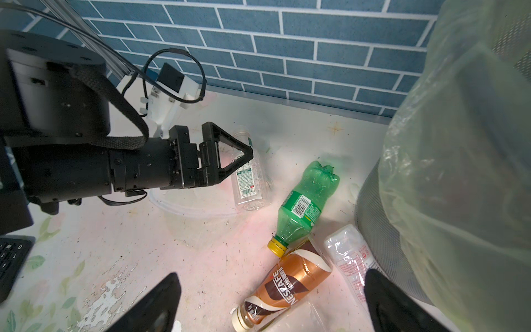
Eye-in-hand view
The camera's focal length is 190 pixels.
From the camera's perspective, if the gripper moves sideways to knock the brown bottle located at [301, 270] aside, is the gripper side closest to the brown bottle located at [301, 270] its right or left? Right
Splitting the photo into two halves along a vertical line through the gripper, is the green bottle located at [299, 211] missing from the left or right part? Left
